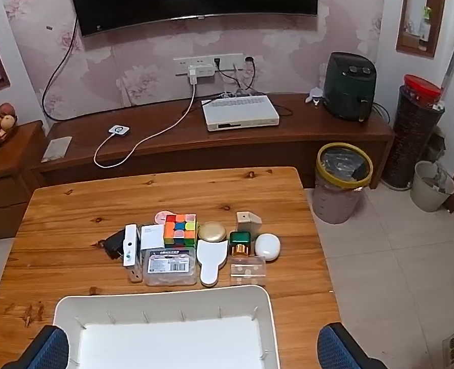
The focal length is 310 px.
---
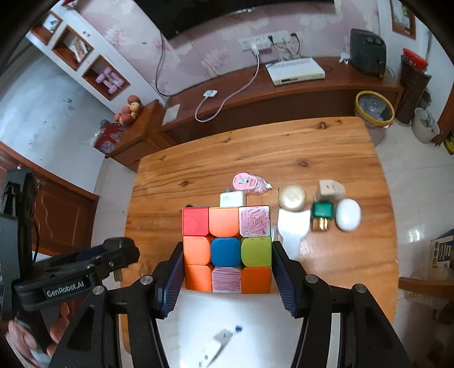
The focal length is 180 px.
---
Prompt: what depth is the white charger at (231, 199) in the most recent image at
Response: About 0.32 m from the camera.

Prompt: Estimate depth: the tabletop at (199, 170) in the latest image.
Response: About 0.41 m from the camera.

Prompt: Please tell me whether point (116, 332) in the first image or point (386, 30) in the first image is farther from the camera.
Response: Looks like point (386, 30) in the first image.

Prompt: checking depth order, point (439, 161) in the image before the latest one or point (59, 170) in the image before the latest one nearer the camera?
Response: The closer one is point (59, 170) in the image before the latest one.

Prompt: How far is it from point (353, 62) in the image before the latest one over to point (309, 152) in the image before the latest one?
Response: Somewhere around 0.49 m.

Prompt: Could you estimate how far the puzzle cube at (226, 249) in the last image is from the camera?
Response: Approximately 0.10 m.

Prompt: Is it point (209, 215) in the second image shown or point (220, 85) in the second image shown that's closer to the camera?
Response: Point (209, 215) in the second image shown, it seems.

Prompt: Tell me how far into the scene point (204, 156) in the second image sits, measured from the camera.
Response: Close to 0.41 m.

